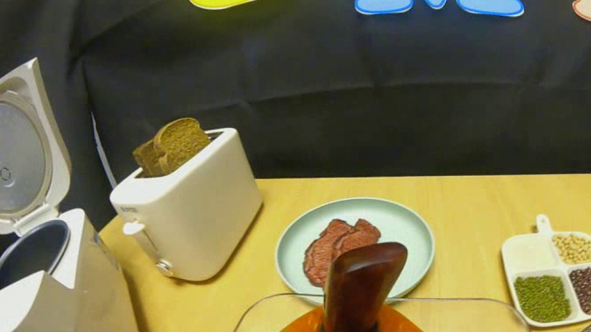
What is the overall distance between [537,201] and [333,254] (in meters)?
0.351

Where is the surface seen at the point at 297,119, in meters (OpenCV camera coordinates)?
(0.002, -0.114, 0.612)

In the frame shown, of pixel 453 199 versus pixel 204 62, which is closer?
pixel 453 199

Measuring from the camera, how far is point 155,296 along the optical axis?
35.5 cm

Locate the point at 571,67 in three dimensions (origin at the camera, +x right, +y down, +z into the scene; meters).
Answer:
(0.553, -0.260, 0.348)

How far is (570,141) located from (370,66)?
1.633ft

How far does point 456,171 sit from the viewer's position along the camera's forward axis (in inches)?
22.01

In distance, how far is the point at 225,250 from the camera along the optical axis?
0.387m

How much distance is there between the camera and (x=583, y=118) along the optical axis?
38.0cm

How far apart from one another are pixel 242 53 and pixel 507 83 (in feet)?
1.819

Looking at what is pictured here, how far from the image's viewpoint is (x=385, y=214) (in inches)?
15.46

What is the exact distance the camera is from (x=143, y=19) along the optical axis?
1.871 ft

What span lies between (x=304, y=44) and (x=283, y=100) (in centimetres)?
14.3

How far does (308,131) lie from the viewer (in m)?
0.619

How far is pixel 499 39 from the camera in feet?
1.318

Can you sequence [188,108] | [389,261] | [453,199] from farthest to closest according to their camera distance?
[188,108], [453,199], [389,261]

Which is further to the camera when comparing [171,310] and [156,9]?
[156,9]
